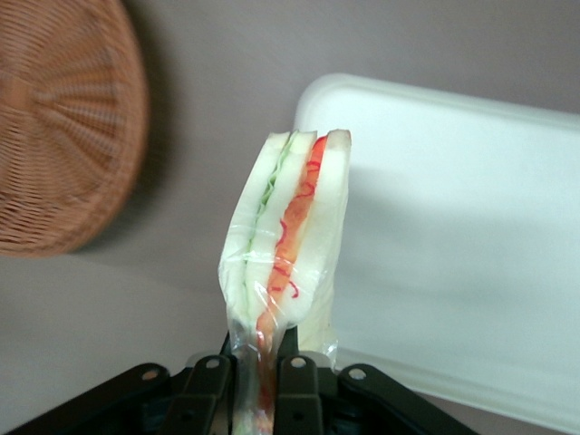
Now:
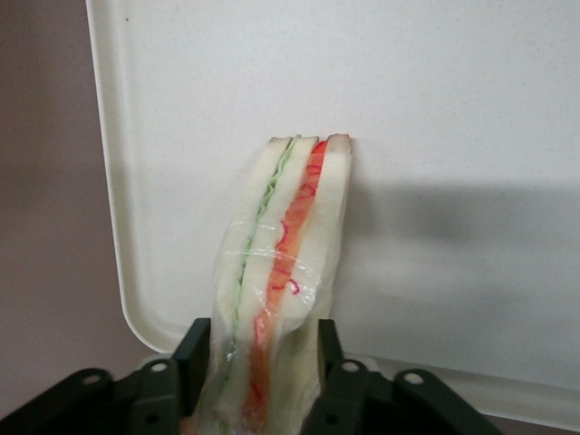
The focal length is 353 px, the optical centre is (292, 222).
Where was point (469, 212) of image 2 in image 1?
[511, 292]
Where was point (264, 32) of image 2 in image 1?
[409, 166]
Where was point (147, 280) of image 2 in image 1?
hidden
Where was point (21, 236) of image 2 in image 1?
[185, 257]
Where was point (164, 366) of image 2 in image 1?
on the gripper
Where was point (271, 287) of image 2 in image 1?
moved
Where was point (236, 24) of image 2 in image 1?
[392, 158]
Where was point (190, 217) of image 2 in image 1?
hidden
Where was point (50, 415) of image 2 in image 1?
on the gripper
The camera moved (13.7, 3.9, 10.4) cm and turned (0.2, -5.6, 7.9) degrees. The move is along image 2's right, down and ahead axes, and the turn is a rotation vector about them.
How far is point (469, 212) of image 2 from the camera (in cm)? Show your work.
Same point in image 1: (511, 292)
Lens distortion: small
Corrected for the turn = (511, 292) rotated by (-0.2, 5.6, -7.9) degrees = (571, 263)
Shift in x = 571 - 469 = 102 px
Pixels from centre = 571 - 292 = 279 px
Depth = (focal length * move right - pixels from centre * move ahead) / shift = (353 * 13.7 - 279 * 10.4) / 102 = (4836.1 - 2901.6) / 102 = 1934.5 / 102 = 19.0 cm
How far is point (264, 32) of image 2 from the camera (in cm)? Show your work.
Same point in image 1: (409, 166)
Lens distortion: small
Corrected for the turn = (409, 166) rotated by (-0.2, 5.6, -7.9) degrees = (439, 147)
Shift in x = 439 - 264 = 175 px
Pixels from centre = 439 - 292 = 147 px
Depth = (focal length * move right - pixels from centre * move ahead) / shift = (353 * 13.7 - 147 * 10.4) / 175 = (4836.1 - 1528.8) / 175 = 3307.3 / 175 = 18.9 cm
